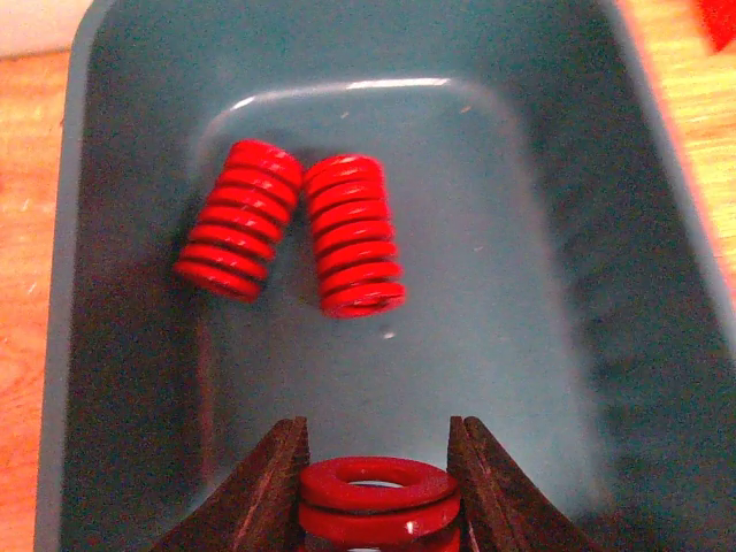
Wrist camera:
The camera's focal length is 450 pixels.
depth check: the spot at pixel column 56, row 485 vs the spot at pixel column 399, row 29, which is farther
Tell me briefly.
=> That would be the spot at pixel column 399, row 29.
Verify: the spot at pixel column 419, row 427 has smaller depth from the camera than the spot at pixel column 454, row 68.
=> Yes.
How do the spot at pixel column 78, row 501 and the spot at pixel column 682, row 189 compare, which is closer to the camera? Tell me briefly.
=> It's the spot at pixel column 78, row 501.
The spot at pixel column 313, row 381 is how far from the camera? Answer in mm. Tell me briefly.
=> Somewhere near 161 millimeters.
